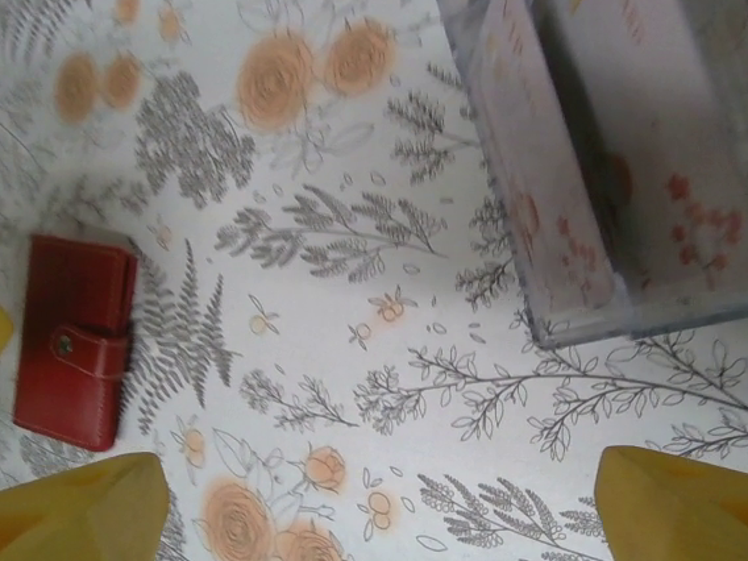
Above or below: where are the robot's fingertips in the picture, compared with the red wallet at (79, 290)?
Below

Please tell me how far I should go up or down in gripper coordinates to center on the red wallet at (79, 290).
Down 1.7 inches

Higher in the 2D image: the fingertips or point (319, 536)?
The fingertips

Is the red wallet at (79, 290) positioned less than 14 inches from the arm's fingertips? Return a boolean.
True

